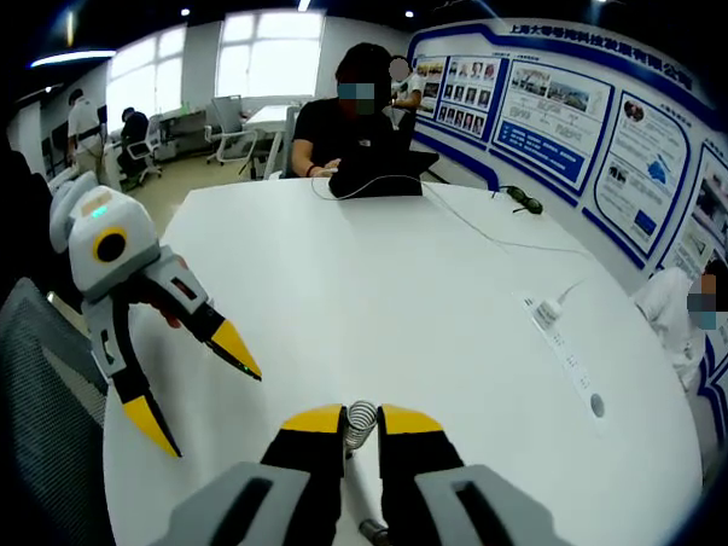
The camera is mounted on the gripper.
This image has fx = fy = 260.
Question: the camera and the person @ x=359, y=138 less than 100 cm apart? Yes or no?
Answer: yes

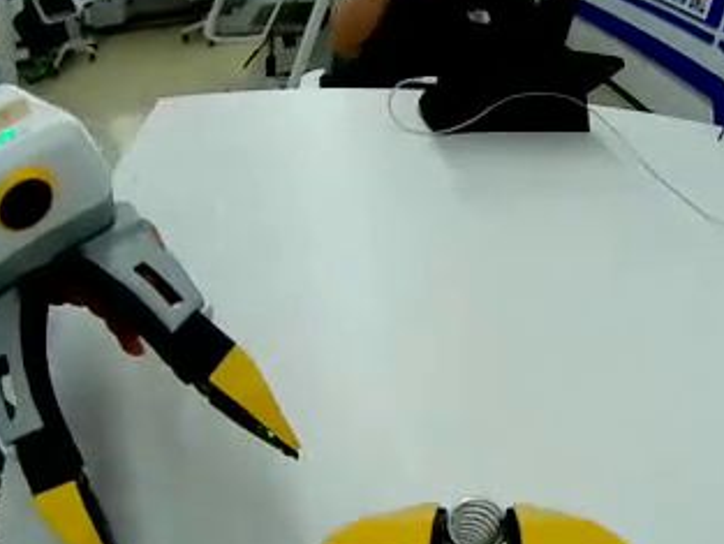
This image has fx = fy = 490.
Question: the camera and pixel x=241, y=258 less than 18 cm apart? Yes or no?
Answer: no

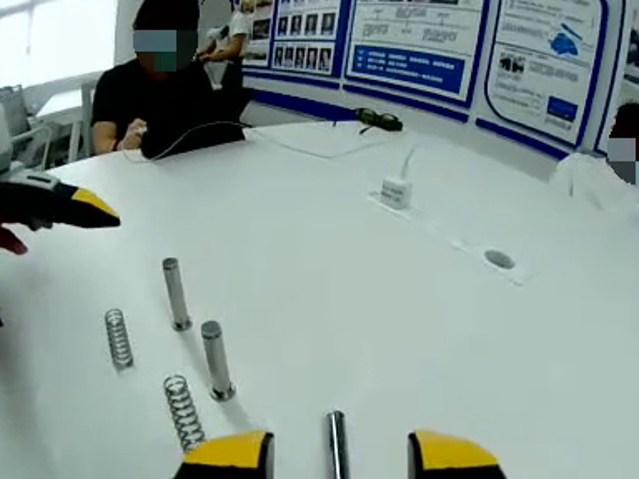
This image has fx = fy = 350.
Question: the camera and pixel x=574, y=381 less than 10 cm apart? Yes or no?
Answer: no

